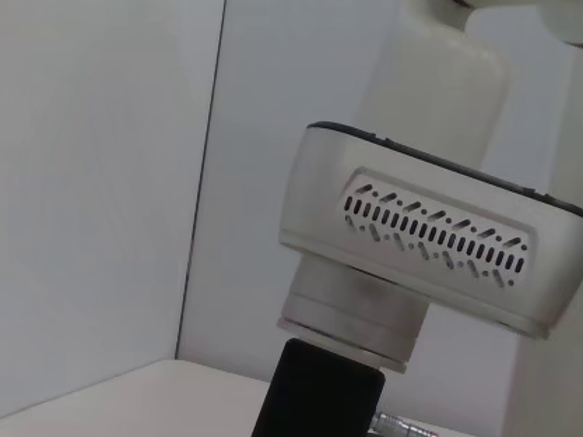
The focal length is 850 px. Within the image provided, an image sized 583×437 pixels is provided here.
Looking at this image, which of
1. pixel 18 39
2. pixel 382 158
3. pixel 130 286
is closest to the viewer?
pixel 382 158

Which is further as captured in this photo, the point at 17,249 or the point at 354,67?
the point at 354,67

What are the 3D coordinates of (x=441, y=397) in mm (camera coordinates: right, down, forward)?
(167, 201, 959)

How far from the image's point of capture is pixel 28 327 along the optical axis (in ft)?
2.428

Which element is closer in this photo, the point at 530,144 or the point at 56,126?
the point at 56,126

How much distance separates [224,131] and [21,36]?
0.386 m

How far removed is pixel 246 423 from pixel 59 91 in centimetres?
36.6

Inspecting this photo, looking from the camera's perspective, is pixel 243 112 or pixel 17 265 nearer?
pixel 17 265

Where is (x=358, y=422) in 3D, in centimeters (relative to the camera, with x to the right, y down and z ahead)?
(2.9, 8.9, 36.9)

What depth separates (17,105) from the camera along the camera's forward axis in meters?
0.675

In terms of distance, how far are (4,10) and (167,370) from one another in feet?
1.563

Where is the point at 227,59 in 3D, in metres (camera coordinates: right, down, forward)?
(-0.077, -0.191, 1.025)

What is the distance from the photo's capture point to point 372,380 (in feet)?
1.201

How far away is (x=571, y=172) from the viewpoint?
169.1 cm

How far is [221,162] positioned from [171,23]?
7.69 inches

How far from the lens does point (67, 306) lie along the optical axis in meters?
0.794

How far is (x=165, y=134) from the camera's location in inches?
36.37

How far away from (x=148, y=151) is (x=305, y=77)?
0.219 m

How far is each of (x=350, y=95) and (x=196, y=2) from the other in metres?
0.202

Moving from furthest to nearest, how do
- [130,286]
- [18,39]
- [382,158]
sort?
1. [130,286]
2. [18,39]
3. [382,158]

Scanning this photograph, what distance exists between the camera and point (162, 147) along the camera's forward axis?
0.925 metres

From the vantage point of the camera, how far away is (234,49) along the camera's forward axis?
102.3 centimetres

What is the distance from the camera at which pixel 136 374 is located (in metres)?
0.938
